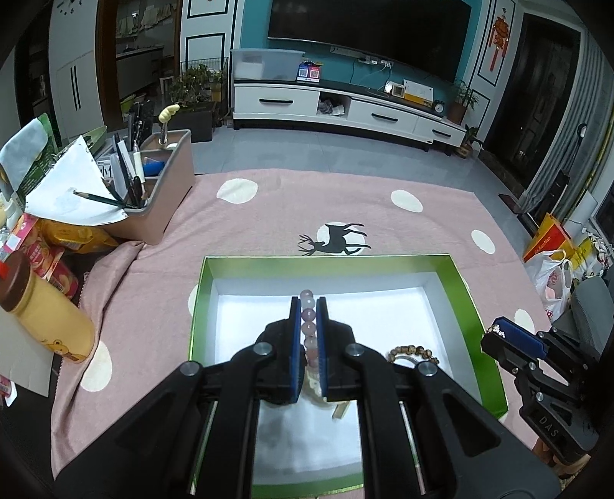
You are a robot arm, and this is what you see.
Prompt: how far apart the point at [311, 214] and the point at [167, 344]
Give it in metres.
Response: 0.280 metres

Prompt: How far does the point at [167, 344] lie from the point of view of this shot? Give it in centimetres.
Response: 20.7 centimetres

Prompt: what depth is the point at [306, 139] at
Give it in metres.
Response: 1.599 metres

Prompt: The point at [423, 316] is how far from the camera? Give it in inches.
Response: 10.7 inches

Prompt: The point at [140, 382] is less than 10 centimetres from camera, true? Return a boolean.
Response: False

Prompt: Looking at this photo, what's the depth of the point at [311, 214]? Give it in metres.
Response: 0.375 metres

